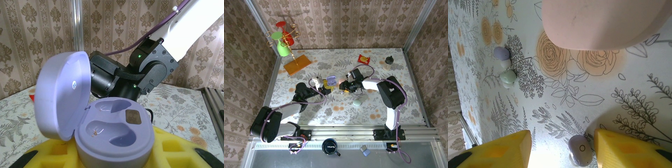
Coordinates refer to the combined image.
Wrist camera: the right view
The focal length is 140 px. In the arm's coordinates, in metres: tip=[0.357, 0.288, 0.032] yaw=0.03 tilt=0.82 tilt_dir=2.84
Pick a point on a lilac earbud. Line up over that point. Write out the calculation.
Lilac earbud: pixel (580, 153)
Spot straight below the gripper: (579, 126)
Gap right in the picture ≈ 0.011 m
Gap up in the picture ≈ -0.012 m
Picture right, in the arm's axes = (cos(yaw), sin(yaw)) = (cos(0.03), sin(0.03)) = (1.000, 0.030)
Picture up, in the arm's axes = (-sin(yaw), cos(yaw)) = (-0.030, 1.000)
Move = gap right × picture right + gap up × picture up = 0.011 × (1.000, 0.030) + (-0.012) × (-0.030, 1.000) = (0.011, -0.012) m
Target = tip + move = (0.357, 0.288) + (0.011, -0.012) = (0.368, 0.276) m
Distance to move = √(0.011² + (-0.012)²) = 0.016 m
Lined up before moving (within 0.02 m)? 0.016 < 0.02, so yes
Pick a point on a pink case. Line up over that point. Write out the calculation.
Pink case: pixel (605, 21)
Spot straight below the gripper: (579, 126)
Gap right in the picture ≈ 0.033 m
Gap up in the picture ≈ 0.066 m
Picture right, in the arm's axes = (cos(yaw), sin(yaw)) = (cos(0.03), sin(0.03)) = (1.000, 0.030)
Picture up, in the arm's axes = (-sin(yaw), cos(yaw)) = (-0.030, 1.000)
Move = gap right × picture right + gap up × picture up = 0.033 × (1.000, 0.030) + 0.066 × (-0.030, 1.000) = (0.031, 0.067) m
Target = tip + move = (0.357, 0.288) + (0.031, 0.067) = (0.388, 0.355) m
Distance to move = √(0.031² + 0.067²) = 0.074 m
Lined up before moving (within 0.02 m)? 0.074 ≥ 0.02, so no
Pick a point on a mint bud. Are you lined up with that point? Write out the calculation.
Mint bud: pixel (508, 76)
Spot straight below the gripper: (579, 126)
Gap right in the picture ≈ -0.090 m
Gap up in the picture ≈ 0.033 m
Picture right, in the arm's axes = (cos(yaw), sin(yaw)) = (cos(0.03), sin(0.03)) = (1.000, 0.030)
Picture up, in the arm's axes = (-sin(yaw), cos(yaw)) = (-0.030, 1.000)
Move = gap right × picture right + gap up × picture up = -0.090 × (1.000, 0.030) + 0.033 × (-0.030, 1.000) = (-0.091, 0.030) m
Target = tip + move = (0.357, 0.288) + (-0.091, 0.030) = (0.266, 0.318) m
Distance to move = √((-0.091)² + 0.030²) = 0.096 m
Lined up (within 0.02 m)? 0.096 ≥ 0.02, so no
